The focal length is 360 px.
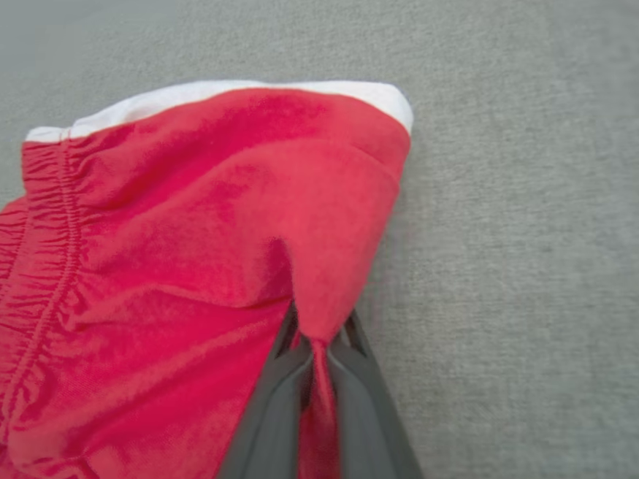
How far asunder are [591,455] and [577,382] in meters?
0.019

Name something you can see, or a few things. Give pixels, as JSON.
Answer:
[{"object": "garment", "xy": [162, 270]}]

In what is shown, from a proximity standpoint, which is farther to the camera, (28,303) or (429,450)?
(28,303)

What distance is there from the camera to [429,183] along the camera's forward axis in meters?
0.134

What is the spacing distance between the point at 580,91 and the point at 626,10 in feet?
0.159

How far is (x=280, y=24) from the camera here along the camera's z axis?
0.207 m

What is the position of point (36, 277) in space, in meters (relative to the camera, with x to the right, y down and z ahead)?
(-0.118, 0.015, 0.145)

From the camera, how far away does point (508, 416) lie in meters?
0.099

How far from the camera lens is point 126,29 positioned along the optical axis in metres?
0.266

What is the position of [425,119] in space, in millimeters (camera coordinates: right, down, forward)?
(42, -47, 148)

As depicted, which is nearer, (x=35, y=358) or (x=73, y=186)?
(x=35, y=358)

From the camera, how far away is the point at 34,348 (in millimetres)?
131

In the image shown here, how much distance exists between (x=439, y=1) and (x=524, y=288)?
0.145 m

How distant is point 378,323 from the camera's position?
11.8 centimetres

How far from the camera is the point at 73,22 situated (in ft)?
1.025

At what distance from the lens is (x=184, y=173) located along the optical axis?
14.7 centimetres

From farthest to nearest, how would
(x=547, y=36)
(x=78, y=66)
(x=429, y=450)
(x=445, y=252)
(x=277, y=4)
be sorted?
(x=78, y=66) > (x=277, y=4) > (x=547, y=36) > (x=445, y=252) > (x=429, y=450)

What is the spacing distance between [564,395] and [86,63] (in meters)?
0.328
